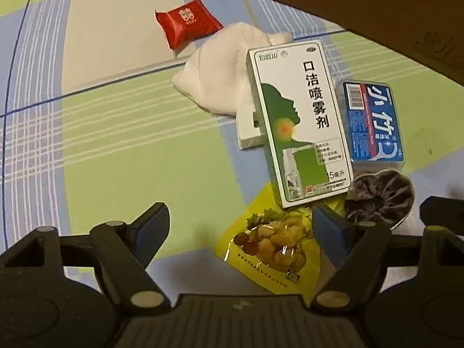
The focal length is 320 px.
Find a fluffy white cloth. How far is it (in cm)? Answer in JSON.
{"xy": [212, 78], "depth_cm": 26.6}
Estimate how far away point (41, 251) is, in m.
0.077
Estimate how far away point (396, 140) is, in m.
0.242
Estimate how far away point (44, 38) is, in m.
0.308
